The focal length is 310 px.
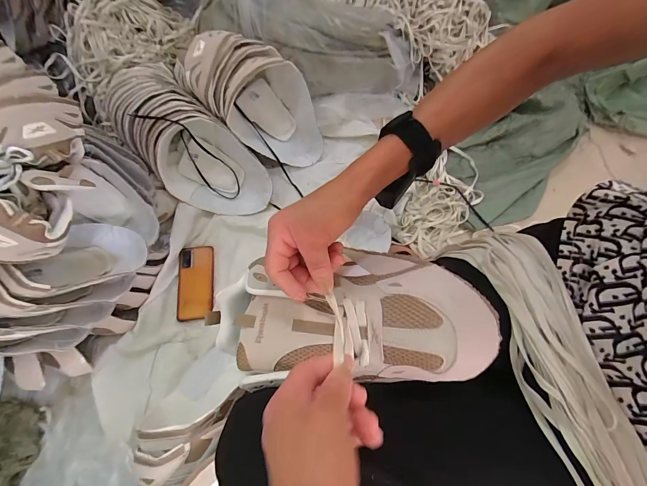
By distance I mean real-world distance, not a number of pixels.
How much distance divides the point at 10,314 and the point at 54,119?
311 mm

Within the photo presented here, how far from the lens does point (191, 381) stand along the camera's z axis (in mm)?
615

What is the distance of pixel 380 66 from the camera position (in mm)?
766

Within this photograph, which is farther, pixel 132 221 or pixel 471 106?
pixel 132 221

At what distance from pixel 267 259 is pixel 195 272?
20.31 inches

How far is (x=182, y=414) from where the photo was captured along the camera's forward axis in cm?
58.5

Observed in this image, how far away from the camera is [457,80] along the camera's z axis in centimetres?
25.9

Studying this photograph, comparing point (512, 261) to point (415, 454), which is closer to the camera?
point (415, 454)

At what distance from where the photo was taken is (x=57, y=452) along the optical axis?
22.16 inches

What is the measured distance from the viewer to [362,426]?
0.708ft

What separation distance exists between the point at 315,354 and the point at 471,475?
0.498 ft

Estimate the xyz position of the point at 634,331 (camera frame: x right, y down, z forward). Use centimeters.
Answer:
(24.8, 7.1, 24.7)

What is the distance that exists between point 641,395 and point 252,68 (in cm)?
74.7

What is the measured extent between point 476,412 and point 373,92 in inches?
30.14

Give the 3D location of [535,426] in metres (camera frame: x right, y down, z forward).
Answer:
(0.185, 0.160, 0.270)

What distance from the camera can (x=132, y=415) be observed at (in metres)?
0.594

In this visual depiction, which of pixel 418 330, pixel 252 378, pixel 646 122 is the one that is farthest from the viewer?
pixel 646 122

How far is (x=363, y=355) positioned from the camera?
270mm

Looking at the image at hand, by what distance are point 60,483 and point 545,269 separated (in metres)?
0.845

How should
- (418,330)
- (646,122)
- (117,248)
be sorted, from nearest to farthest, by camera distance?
(418,330)
(117,248)
(646,122)

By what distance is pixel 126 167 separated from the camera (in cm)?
63.0

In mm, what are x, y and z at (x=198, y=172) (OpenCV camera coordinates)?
(-293, -165, 722)

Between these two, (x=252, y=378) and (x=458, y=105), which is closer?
(x=458, y=105)
